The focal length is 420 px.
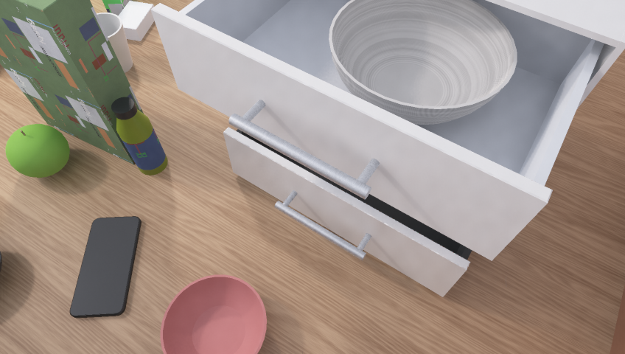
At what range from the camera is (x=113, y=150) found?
2.212 feet

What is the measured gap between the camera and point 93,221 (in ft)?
2.026

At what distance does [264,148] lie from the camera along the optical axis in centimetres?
57.0

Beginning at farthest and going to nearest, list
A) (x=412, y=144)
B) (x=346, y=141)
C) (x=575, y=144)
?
(x=575, y=144)
(x=346, y=141)
(x=412, y=144)

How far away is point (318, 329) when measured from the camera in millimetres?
546

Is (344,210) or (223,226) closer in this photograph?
(344,210)

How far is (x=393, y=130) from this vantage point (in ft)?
1.018

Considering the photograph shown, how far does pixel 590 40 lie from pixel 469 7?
12.3 cm

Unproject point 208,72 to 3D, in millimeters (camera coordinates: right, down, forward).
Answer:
(-99, -99, 402)

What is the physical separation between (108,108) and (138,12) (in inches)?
14.37

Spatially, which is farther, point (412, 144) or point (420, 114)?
point (420, 114)

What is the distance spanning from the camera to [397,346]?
536 mm

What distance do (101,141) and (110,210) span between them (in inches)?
4.54

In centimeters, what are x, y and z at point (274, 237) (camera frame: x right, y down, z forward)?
(-5.5, 8.8, 61.7)

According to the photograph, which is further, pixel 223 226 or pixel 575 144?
pixel 575 144

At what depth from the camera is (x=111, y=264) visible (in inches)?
22.90

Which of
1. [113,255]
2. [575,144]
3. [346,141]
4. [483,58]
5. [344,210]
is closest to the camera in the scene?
[346,141]

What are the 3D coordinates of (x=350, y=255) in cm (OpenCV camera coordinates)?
(5.4, 11.2, 60.3)

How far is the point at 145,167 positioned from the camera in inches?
25.70

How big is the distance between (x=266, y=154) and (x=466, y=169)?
12.56 inches

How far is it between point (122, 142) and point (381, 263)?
42.3 cm

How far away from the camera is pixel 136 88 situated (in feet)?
2.549

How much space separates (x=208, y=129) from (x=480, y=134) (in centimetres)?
45.9
